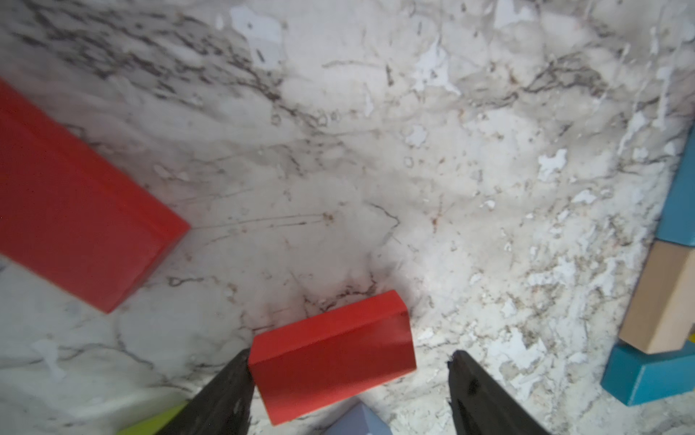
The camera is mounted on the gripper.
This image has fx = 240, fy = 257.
Estimate the sideways and vertical offset of the small red block near (330, 354) from the gripper's line of sight. Tell me briefly.
Jog 0.007 metres to the left and 0.007 metres up.
